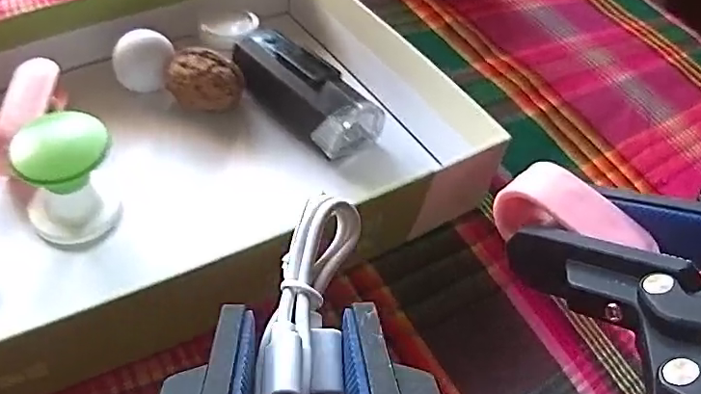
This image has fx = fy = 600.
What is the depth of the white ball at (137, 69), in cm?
24.4
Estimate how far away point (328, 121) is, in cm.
21.5
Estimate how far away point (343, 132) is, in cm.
21.5
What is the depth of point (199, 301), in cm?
15.6
